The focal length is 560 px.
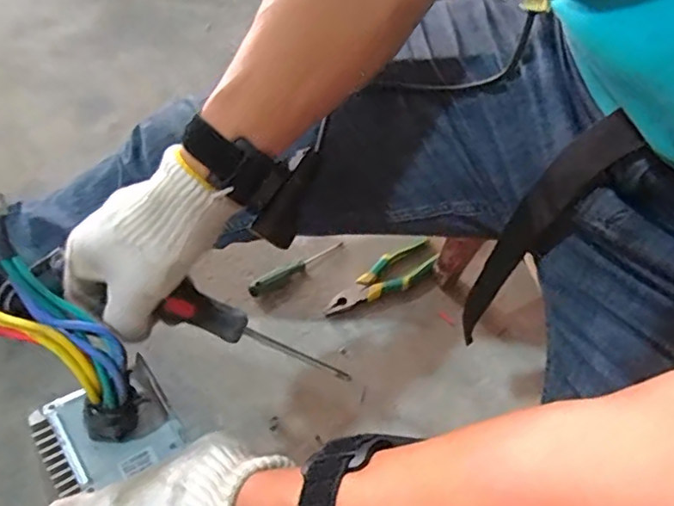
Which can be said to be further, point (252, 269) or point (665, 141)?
point (252, 269)

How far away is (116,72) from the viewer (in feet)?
3.437

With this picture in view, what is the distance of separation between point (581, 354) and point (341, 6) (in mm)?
264

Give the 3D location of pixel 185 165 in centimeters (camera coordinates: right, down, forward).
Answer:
(-9.2, -5.3, 33.6)

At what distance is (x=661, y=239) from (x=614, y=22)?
0.118m

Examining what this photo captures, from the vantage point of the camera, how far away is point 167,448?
387 mm

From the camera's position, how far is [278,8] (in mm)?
318

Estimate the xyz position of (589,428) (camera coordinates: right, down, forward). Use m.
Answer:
(0.081, 0.056, 0.180)

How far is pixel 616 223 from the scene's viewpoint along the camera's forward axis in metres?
0.316

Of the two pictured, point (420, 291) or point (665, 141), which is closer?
point (665, 141)

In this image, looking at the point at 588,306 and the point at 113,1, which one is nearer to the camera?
the point at 588,306

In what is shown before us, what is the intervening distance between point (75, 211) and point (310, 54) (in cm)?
40.0

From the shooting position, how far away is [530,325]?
31.14 inches

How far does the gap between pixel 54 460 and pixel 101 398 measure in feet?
0.183

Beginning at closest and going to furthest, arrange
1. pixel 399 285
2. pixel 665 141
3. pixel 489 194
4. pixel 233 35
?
1. pixel 665 141
2. pixel 489 194
3. pixel 399 285
4. pixel 233 35

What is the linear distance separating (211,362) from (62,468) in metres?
0.419

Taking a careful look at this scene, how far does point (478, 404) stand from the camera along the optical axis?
75.0 cm

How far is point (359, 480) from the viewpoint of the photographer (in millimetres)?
233

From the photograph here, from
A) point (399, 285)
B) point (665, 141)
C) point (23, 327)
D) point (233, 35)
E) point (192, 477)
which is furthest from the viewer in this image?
point (233, 35)

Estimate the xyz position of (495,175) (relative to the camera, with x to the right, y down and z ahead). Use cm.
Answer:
(11.4, -5.6, 40.3)

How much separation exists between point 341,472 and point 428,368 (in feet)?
1.786

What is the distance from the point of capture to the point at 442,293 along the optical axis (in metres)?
0.826

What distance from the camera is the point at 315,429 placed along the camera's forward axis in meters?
0.722
